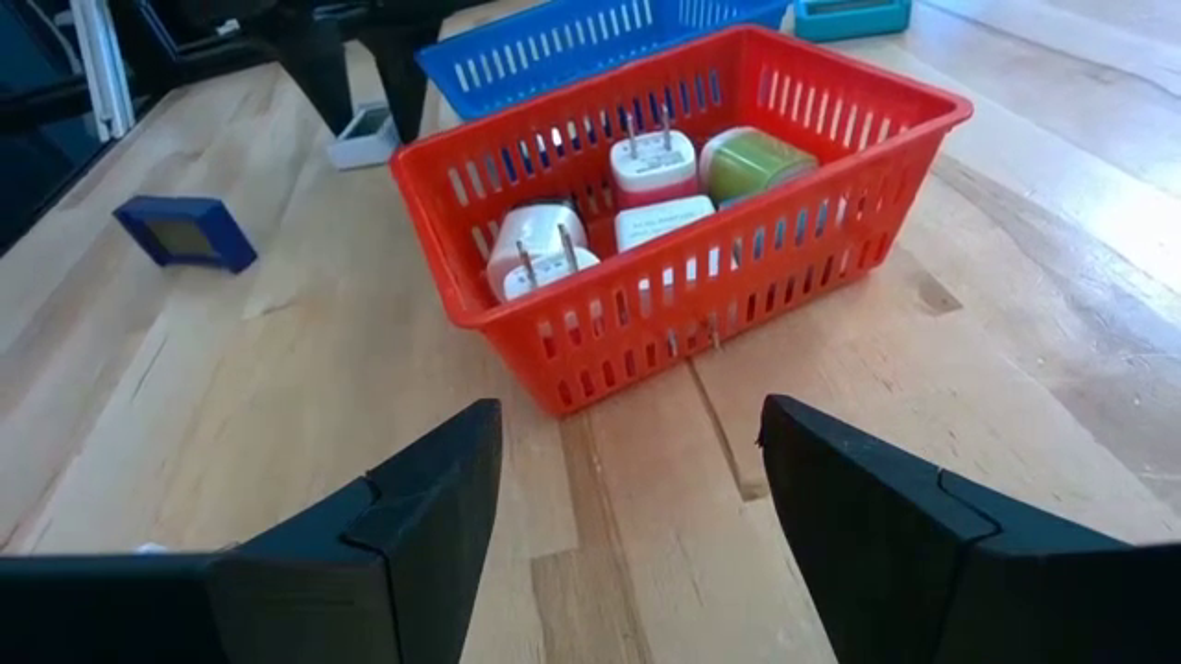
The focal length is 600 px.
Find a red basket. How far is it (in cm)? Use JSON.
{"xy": [587, 334], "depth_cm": 16.1}
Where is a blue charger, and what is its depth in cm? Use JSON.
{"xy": [187, 231], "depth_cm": 28.5}
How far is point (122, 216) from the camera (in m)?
0.29
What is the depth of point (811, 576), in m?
0.09
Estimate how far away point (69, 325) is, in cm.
28.8
